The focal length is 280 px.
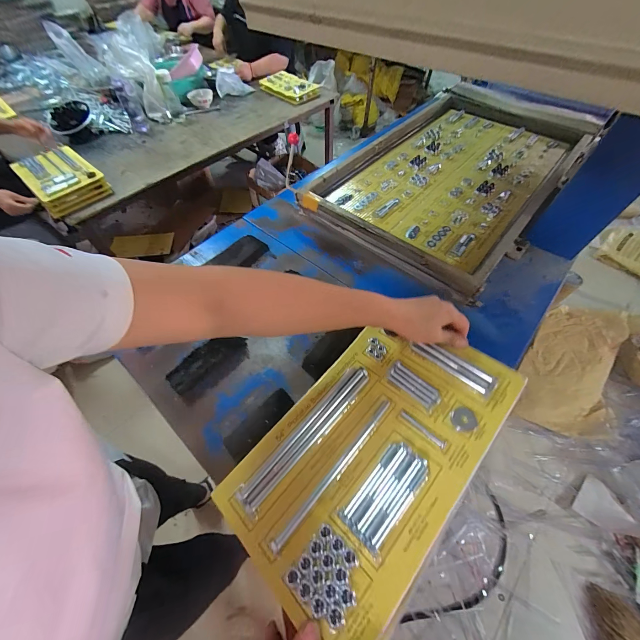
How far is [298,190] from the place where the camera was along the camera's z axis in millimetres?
693

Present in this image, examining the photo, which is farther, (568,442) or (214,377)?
(568,442)

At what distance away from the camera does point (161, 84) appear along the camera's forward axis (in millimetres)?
1509

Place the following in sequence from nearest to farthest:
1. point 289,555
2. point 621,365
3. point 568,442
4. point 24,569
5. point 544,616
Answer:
1. point 24,569
2. point 289,555
3. point 544,616
4. point 568,442
5. point 621,365

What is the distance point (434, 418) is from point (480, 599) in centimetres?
115.9

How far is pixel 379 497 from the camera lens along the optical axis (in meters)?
0.326

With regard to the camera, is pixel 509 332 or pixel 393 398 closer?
pixel 393 398

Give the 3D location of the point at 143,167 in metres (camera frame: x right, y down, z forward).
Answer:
(-0.851, -0.735, 1.351)

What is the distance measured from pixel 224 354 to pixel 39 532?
0.332 m

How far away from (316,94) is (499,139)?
1.296 m

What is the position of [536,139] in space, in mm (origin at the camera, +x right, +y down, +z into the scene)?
(712, -595, 924)

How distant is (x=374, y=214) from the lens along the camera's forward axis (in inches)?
26.94

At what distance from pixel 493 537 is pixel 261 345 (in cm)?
128.2

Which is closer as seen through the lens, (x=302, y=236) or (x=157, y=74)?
(x=302, y=236)

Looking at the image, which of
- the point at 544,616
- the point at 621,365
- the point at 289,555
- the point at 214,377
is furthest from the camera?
the point at 621,365

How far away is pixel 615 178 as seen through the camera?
0.520m

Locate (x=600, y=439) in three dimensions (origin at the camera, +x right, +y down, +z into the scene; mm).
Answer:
(1357, 579, 1356)

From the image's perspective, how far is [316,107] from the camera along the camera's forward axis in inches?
67.62

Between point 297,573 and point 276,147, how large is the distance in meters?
2.748

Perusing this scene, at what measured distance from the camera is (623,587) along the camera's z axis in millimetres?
1052

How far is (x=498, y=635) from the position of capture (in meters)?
0.978

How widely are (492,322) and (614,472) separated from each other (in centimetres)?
138.2

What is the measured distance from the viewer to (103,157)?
140.2cm
